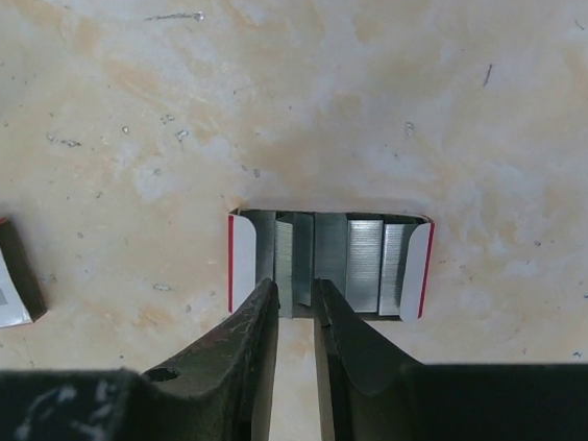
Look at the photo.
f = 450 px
(1) What's the range from the camera to the surface at (312, 354)? Measure in cm. Answer in JSON.
Solution: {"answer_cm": 18.4}
(2) What's the range from the camera to the surface at (259, 163)? Measure in cm. Answer in JSON.
Solution: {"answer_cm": 15.9}
(3) What's the range from the camera to the surface at (223, 15)? Measure in cm. Answer in JSON.
Solution: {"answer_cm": 14.4}
(4) What's the range from the camera to the surface at (496, 342)? Measure in cm. Answer in JSON.
Solution: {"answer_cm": 18.2}
(5) What's the range from the camera to the surface at (129, 35)? Measure in cm. Answer in JSON.
Solution: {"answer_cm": 14.6}
(6) What's the range from the camera to the surface at (24, 289)? Measure in cm. Answer in JSON.
Solution: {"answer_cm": 16.6}
(7) Now find how far the surface at (259, 163) is from the surface at (153, 175). Measure in cm. Answer in JSON.
Solution: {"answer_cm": 3.7}
